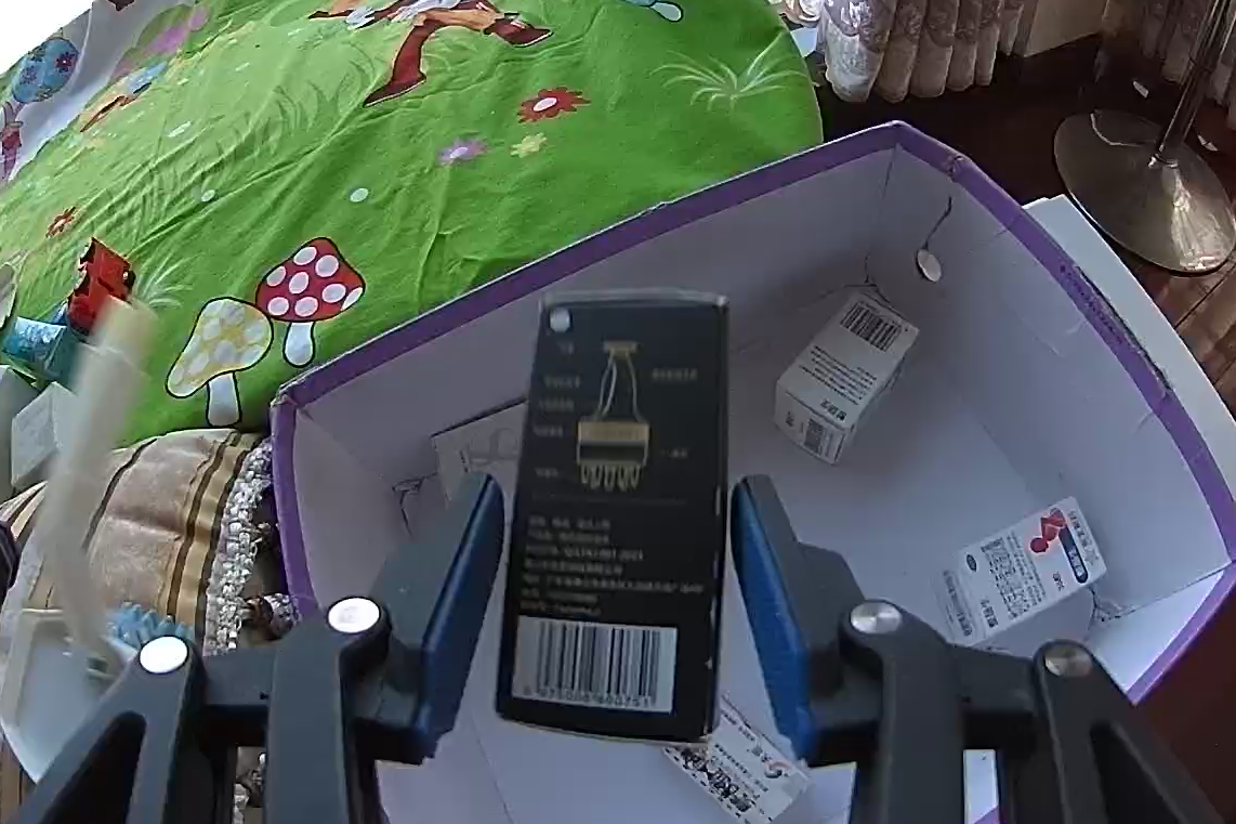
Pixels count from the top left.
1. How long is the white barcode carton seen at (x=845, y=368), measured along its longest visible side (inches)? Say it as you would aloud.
Three inches.
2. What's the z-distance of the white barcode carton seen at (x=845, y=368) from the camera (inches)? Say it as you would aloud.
Twelve inches.
